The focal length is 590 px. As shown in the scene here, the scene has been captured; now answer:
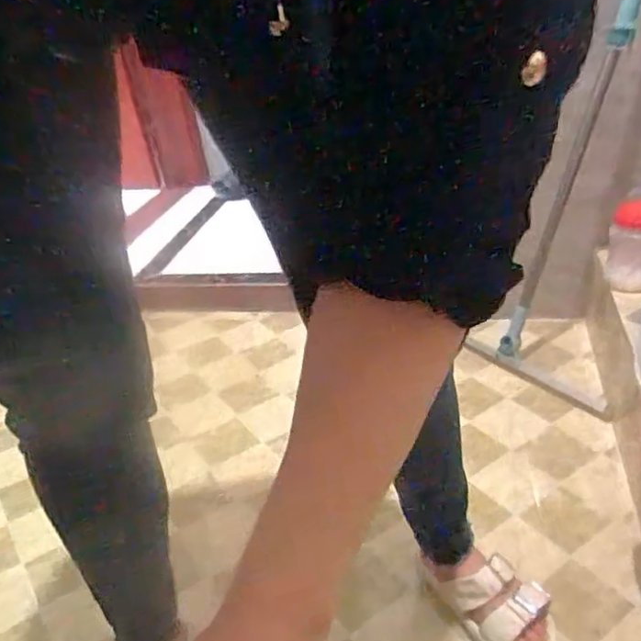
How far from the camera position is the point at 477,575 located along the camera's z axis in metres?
0.675

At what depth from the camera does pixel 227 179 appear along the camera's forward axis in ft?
8.160

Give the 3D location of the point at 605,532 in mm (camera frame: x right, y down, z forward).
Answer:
(427, 314, 796)

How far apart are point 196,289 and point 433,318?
4.994 ft

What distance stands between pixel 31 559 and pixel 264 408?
0.491 meters

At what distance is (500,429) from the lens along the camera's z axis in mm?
1017

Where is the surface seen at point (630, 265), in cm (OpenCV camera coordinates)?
(55.9, -9.0, 103.8)

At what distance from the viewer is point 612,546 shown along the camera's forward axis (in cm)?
77.0

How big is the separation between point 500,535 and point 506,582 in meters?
0.162

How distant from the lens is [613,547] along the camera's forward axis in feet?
2.521

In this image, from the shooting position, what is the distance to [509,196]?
0.833ft

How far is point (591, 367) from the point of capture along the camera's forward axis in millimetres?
1133

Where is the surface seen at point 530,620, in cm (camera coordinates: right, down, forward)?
(26.0, 36.7, 64.7)

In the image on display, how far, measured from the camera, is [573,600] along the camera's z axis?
2.291ft

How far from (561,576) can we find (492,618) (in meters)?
0.137

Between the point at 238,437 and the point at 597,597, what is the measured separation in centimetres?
67.5

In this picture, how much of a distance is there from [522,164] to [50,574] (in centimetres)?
87.0

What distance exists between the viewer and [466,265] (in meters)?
0.273
